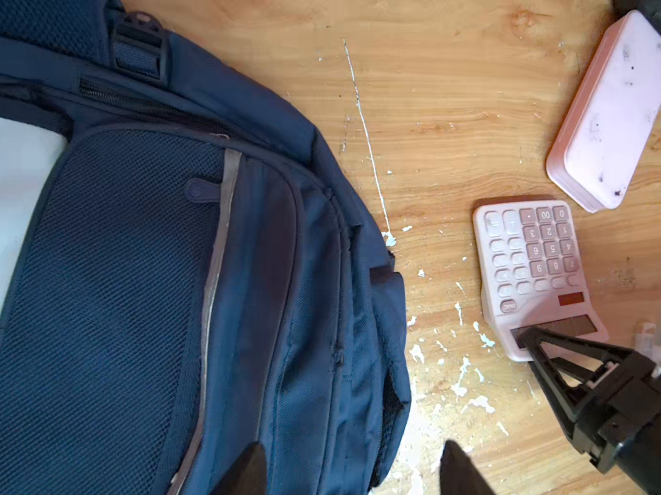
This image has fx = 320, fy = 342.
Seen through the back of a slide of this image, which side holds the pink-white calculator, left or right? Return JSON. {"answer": "left"}
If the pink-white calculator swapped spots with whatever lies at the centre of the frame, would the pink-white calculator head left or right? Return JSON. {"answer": "left"}
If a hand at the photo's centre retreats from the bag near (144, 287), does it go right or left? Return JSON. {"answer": "right"}
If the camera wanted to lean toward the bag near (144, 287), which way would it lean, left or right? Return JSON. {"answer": "left"}
